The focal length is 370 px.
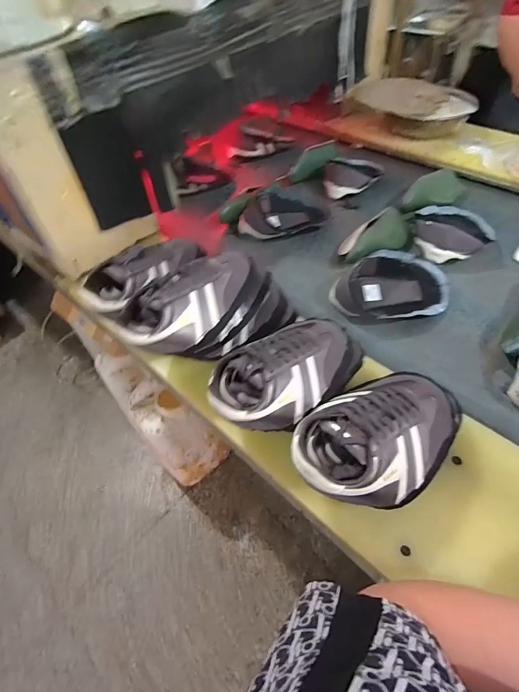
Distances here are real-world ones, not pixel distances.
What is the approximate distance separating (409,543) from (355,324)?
1.376 ft

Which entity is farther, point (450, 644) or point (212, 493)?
point (212, 493)

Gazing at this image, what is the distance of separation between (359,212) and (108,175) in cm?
65.4

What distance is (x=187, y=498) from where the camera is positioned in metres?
1.224

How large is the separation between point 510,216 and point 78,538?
160.8cm

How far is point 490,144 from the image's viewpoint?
3.671ft

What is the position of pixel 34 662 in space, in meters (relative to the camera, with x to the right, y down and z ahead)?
(-0.602, 0.845, 0.977)

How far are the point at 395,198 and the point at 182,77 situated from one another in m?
0.621

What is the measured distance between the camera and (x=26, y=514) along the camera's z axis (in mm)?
1211

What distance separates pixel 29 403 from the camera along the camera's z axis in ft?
4.958

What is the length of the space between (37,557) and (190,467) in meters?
0.554

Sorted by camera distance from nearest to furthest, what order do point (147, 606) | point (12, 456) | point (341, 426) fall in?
point (341, 426)
point (147, 606)
point (12, 456)

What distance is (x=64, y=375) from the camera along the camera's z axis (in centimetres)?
150.9

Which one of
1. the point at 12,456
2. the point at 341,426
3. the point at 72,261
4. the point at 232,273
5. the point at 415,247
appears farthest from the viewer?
the point at 12,456

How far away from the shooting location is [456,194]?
1000mm

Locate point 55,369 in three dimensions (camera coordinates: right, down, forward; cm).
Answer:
(-84.3, 9.6, 151.2)

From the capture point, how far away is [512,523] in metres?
0.473

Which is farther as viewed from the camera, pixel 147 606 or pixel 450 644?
pixel 147 606

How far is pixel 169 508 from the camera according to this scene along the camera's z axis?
47.82 inches

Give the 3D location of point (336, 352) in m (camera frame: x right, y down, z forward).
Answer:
(0.115, 0.010, 0.543)

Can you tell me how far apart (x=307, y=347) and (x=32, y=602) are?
1.165 metres

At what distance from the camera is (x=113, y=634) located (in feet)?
3.300
